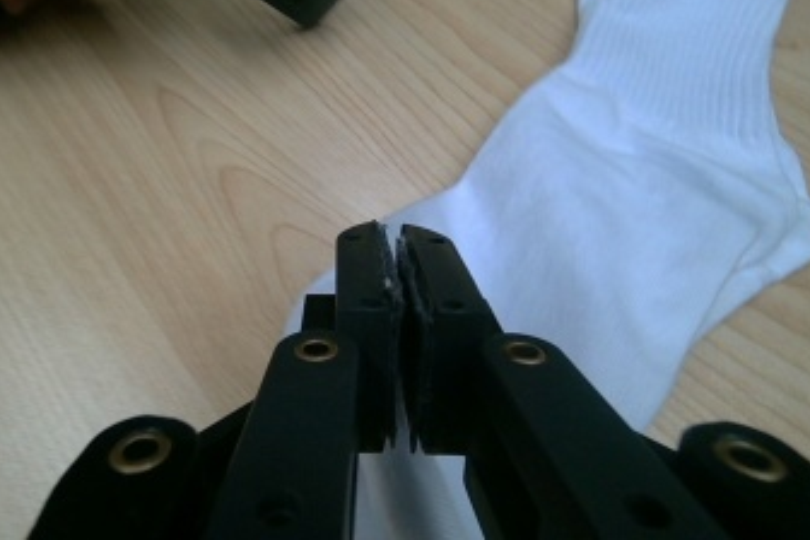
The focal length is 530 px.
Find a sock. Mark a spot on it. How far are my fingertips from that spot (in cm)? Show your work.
Where the fingertips would meet: at (387, 281), depth ≈ 11.2 cm
Sock: at (625, 215), depth ≈ 16.5 cm
Forward = object depth − fingertip depth = 16.5 − 11.2 = 5.3 cm
Right of the fingertips ≈ 8.0 cm
Down from the fingertips ≈ -1.7 cm
Straight-line distance = √(forward² + right² + down²) = √(5.3² + 8.0² + (-1.7)²) = 9.7 cm
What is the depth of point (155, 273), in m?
0.16
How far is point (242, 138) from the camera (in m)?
0.19
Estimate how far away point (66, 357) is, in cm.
14.7
